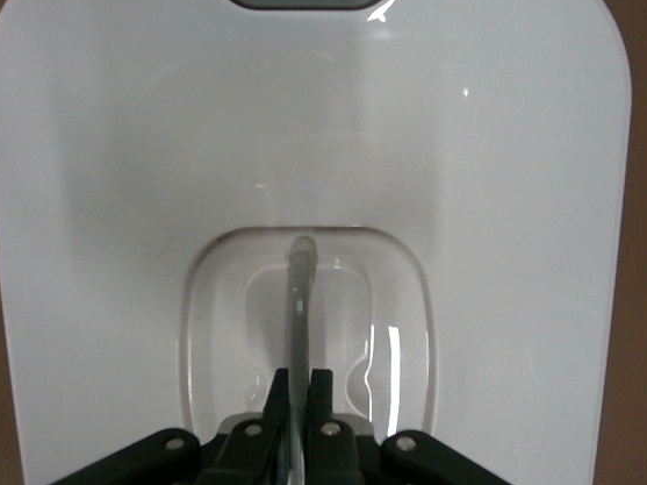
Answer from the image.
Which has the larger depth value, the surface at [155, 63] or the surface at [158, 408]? the surface at [158, 408]
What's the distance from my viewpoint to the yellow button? I can't see the yellow button here.
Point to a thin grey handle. [301, 306]
